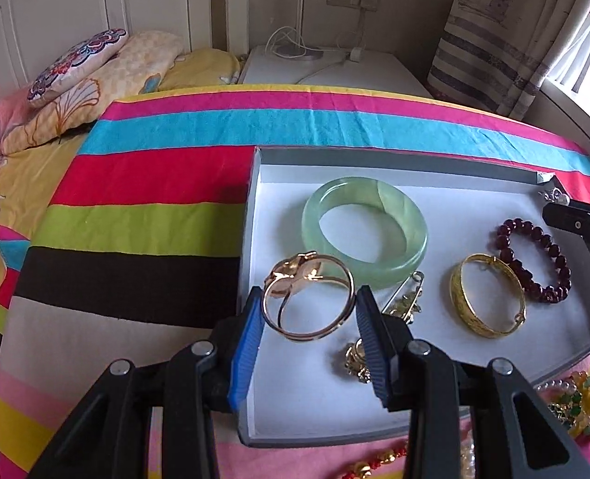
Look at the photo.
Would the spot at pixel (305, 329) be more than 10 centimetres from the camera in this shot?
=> yep
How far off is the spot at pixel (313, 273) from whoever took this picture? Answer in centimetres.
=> 12.8 centimetres
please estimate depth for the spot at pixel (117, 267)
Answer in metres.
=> 0.161 metres
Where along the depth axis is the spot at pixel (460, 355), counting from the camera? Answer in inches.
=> 5.2 inches
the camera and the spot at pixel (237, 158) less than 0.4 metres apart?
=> yep
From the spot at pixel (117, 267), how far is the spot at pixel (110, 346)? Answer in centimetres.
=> 5.4 centimetres
